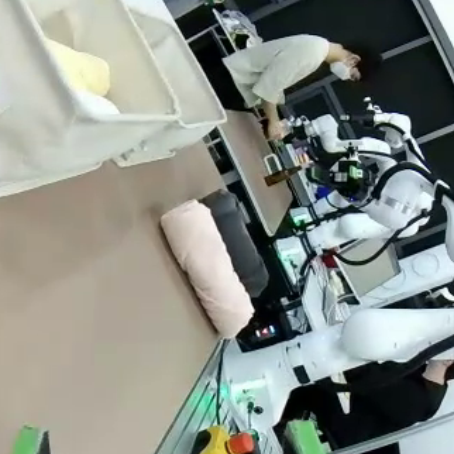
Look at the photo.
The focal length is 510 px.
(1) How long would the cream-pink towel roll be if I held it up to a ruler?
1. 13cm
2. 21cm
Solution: 2
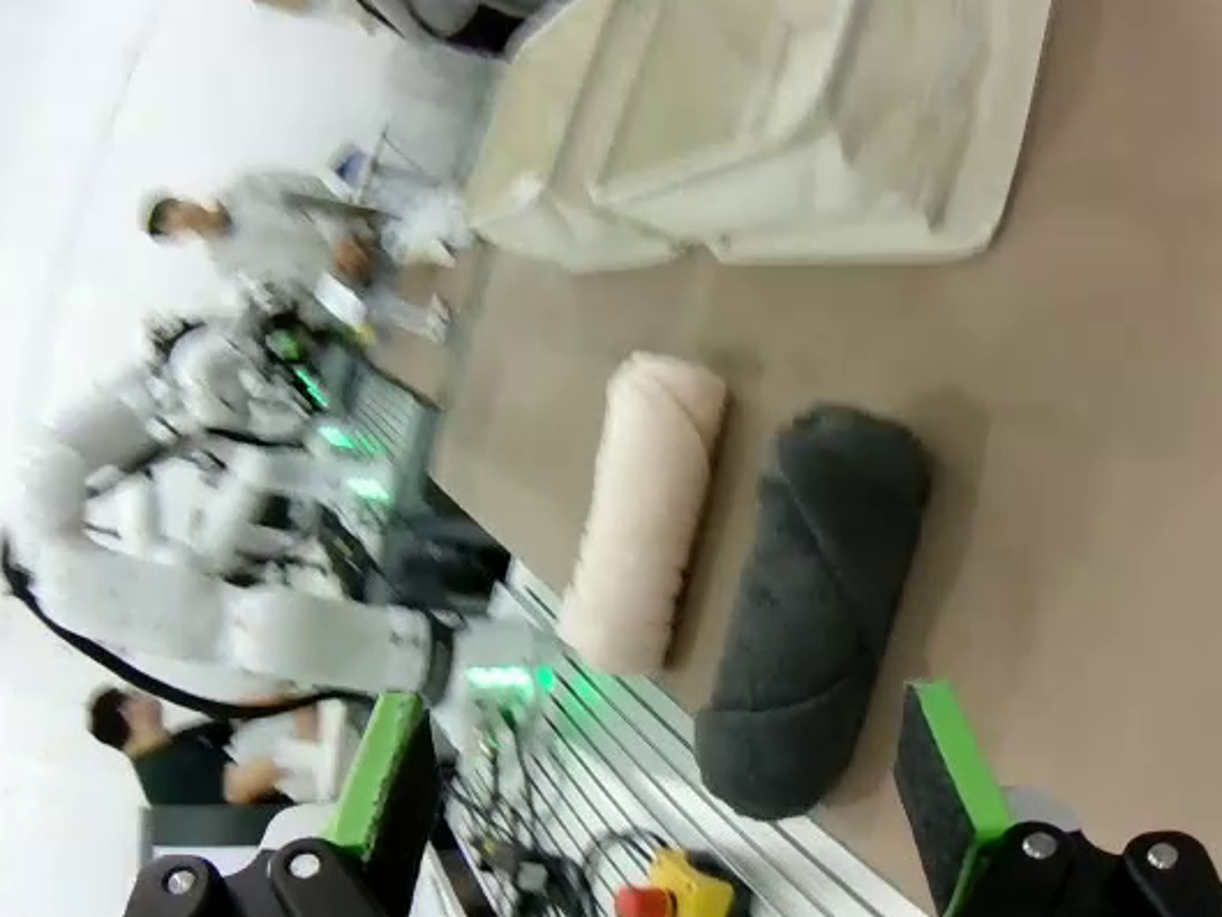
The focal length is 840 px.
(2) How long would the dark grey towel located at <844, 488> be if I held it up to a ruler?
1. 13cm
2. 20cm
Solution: 2
